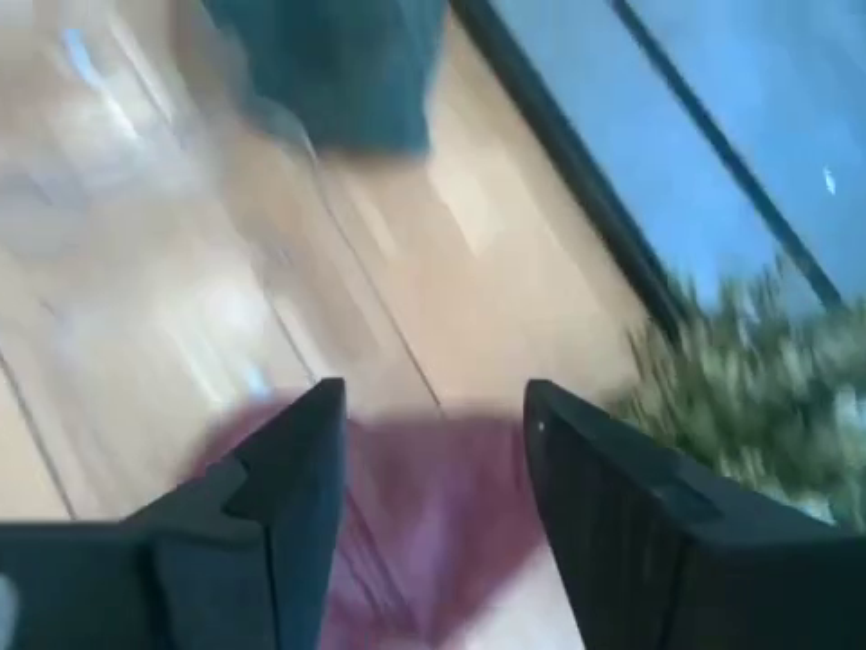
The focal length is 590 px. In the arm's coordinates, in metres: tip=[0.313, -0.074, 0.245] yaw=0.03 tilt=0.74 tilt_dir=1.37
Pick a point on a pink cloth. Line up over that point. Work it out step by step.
Pink cloth: at (441, 531)
Where the gripper would land: (360, 475)
Offset right in the picture ≈ 0.023 m
Offset up in the picture ≈ -0.016 m
Picture right, in the arm's axes = (cos(yaw), sin(yaw)) = (cos(0.03), sin(0.03)) = (1.000, 0.030)
Picture up, in the arm's axes = (-sin(yaw), cos(yaw)) = (-0.030, 1.000)
Move = offset right × picture right + offset up × picture up = 0.023 × (1.000, 0.030) + (-0.016) × (-0.030, 1.000) = (0.023, -0.015) m
Target = tip + move = (0.313, -0.074) + (0.023, -0.015) = (0.336, -0.089) m
Length of the move = √(0.023² + (-0.015)²) = 0.027 m
Already lined up (within 0.02 m)? 0.027 ≥ 0.02, so no
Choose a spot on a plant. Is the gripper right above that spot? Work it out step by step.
Plant: at (801, 399)
Where the gripper would land: (360, 475)
Offset right in the picture ≈ 0.165 m
Offset up in the picture ≈ 0.030 m
Picture right, in the arm's axes = (cos(yaw), sin(yaw)) = (cos(0.03), sin(0.03)) = (1.000, 0.030)
Picture up, in the arm's axes = (-sin(yaw), cos(yaw)) = (-0.030, 1.000)
Move = offset right × picture right + offset up × picture up = 0.165 × (1.000, 0.030) + 0.030 × (-0.030, 1.000) = (0.164, 0.035) m
Target = tip + move = (0.313, -0.074) + (0.164, 0.035) = (0.477, -0.039) m
Length of the move = √(0.164² + 0.035²) = 0.168 m
Lined up (within 0.02 m)? 0.168 ≥ 0.02, so no
